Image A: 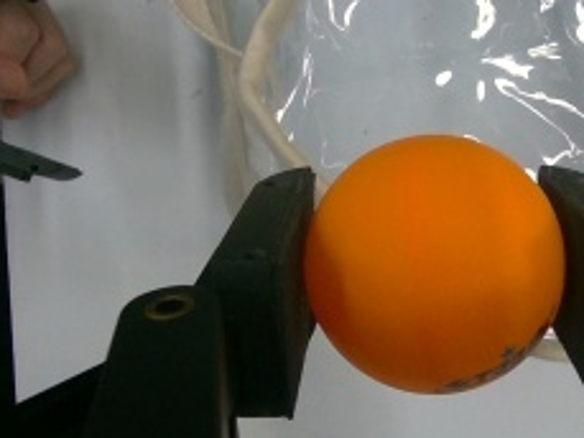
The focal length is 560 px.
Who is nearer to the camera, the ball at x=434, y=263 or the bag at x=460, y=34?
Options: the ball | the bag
the ball
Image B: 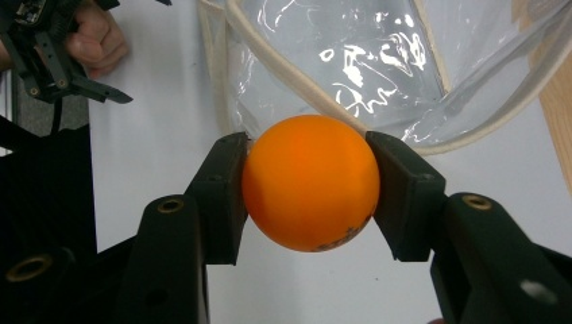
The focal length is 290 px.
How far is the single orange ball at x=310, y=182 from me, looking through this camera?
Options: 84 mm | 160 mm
84 mm
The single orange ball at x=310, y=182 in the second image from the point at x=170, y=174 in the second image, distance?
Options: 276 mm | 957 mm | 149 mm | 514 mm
276 mm
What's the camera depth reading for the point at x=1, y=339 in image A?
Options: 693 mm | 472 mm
472 mm
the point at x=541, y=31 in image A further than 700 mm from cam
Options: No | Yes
No
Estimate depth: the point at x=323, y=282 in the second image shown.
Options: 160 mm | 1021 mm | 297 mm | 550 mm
297 mm
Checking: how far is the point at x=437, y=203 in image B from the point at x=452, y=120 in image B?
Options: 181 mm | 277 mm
277 mm
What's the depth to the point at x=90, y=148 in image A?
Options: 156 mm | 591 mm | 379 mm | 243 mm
379 mm
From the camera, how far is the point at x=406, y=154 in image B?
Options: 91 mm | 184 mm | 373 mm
91 mm
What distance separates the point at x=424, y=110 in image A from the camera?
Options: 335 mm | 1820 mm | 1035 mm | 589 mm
335 mm
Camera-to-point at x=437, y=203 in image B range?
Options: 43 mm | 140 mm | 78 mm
78 mm
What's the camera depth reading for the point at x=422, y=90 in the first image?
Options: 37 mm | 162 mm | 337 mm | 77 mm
337 mm
